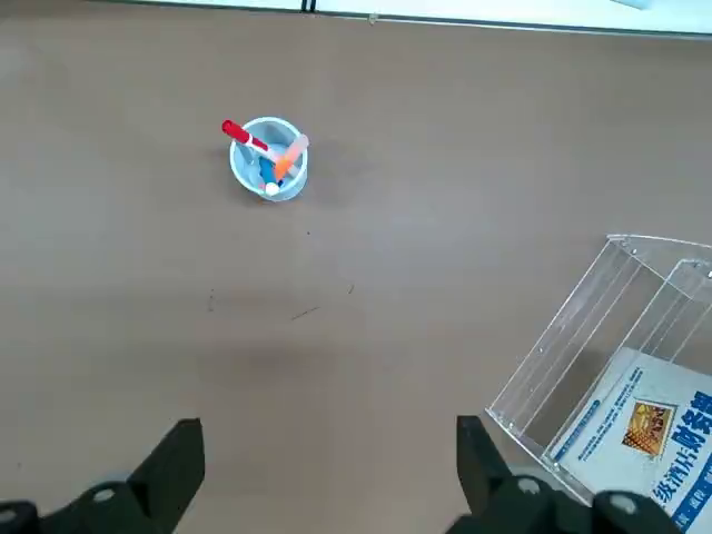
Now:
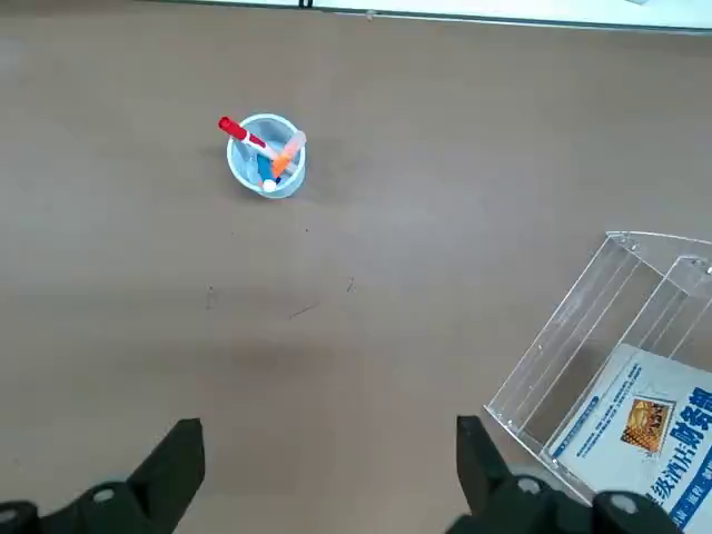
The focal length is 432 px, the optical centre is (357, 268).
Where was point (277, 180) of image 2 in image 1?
[279, 183]
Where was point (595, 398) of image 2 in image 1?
[596, 402]
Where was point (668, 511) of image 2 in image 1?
[669, 514]
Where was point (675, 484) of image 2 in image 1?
[677, 488]
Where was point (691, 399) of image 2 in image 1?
[692, 403]
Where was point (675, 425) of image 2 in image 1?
[677, 429]
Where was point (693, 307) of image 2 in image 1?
[694, 311]
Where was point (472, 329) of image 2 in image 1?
[473, 332]
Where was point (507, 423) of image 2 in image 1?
[509, 426]
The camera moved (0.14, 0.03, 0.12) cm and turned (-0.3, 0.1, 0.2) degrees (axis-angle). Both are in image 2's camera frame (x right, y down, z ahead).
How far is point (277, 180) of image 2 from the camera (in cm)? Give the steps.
In image 1: (279, 183)
Lens distortion: small
Corrected for the turn = (279, 183) rotated by (0.3, -0.1, -0.2) degrees = (278, 181)
Shift in x = 278 - 277 = 1 px, too small to triangulate
Depth by eye ≈ 56.0 cm
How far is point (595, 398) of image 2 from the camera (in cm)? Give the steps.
In image 1: (596, 402)
Lens distortion: small
Corrected for the turn = (596, 402) rotated by (0.3, -0.1, -0.2) degrees = (595, 399)
Shift in y = 399 - 398 = 1 px, too small to triangulate
Depth by eye ≈ 53.1 cm
